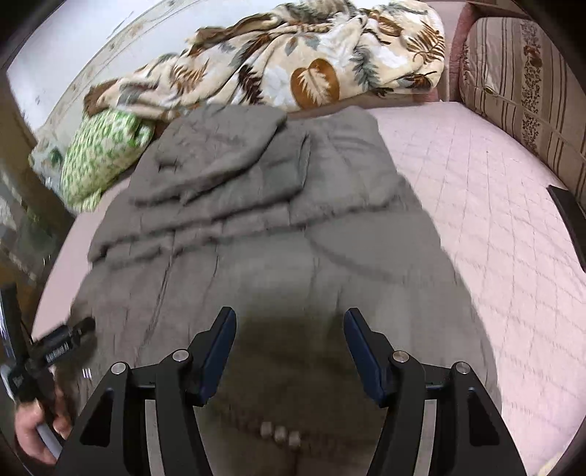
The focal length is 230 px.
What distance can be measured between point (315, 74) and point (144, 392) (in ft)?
1.798

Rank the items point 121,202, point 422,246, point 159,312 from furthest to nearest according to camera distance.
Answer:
point 121,202 > point 159,312 > point 422,246

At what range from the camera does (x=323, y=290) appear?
0.516 feet

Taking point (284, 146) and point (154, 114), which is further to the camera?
point (154, 114)

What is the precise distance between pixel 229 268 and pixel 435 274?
0.171m

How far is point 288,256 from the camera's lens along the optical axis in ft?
0.616

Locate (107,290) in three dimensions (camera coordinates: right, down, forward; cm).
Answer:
(-24.7, 5.1, 22.9)

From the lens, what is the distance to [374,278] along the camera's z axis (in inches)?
5.81

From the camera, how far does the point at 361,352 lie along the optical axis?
86 millimetres

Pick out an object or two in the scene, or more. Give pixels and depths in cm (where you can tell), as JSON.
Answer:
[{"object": "leaf-print blanket", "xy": [293, 62], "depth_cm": 36.9}, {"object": "pink quilted mattress", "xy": [494, 227]}]

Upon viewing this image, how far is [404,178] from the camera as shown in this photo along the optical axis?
0.652ft

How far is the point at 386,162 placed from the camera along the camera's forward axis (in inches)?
8.19

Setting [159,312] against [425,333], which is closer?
[425,333]

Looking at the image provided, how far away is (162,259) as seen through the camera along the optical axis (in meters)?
0.238

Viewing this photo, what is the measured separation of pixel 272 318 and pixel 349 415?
0.086 metres

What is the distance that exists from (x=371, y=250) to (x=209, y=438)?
0.183m

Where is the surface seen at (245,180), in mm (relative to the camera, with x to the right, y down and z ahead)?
(-44, -72, 214)

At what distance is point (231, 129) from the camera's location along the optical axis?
0.257 m
